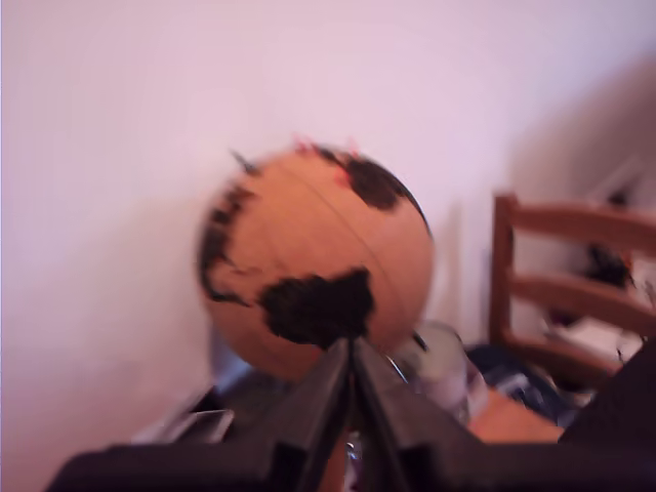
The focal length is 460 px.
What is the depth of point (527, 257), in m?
1.05
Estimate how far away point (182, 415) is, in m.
0.43
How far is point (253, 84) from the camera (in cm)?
54.7
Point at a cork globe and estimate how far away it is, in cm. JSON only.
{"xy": [315, 250], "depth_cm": 37.7}
